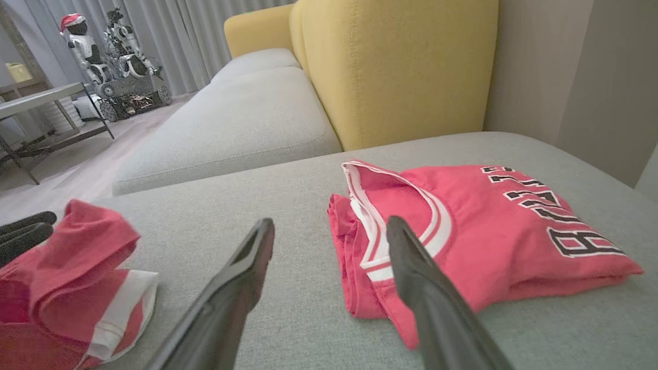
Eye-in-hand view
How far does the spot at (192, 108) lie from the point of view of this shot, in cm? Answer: Roughly 98.0 cm.
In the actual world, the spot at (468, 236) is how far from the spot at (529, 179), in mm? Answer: Just about 123 mm.
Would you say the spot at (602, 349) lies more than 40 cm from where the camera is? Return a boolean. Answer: False
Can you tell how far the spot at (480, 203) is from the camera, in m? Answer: That's 0.249 m.
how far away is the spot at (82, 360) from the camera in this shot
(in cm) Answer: It's roughly 18.6 cm from the lens.
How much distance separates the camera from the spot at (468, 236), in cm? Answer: It's 22.1 cm away.
